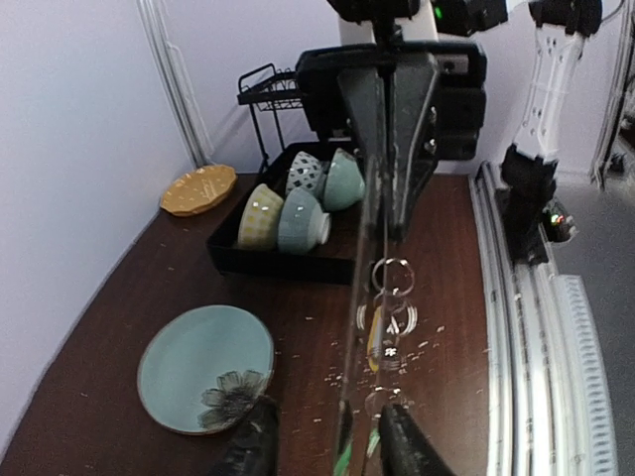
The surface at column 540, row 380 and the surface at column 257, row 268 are 42.0 centimetres apart.
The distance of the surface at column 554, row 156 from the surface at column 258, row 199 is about 44.8 centimetres.
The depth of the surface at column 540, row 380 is 32.9 centimetres.
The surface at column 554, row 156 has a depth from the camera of 39.9 centimetres.
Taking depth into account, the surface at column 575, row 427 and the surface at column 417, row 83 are 39.9 centimetres apart.
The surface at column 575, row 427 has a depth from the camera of 27.2 centimetres.
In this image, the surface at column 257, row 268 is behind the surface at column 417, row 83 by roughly 36.0 centimetres.
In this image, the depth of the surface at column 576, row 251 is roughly 45.9 centimetres.
